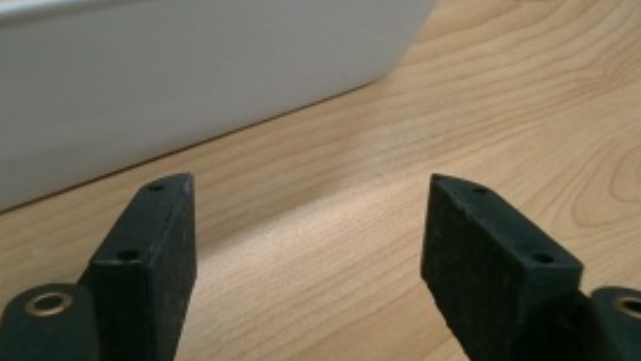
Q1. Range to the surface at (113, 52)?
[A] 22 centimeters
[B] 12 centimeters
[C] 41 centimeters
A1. B

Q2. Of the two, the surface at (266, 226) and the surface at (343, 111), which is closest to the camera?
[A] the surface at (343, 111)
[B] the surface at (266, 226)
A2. B

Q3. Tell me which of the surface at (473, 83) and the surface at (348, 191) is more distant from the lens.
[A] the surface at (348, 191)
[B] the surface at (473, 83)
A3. B

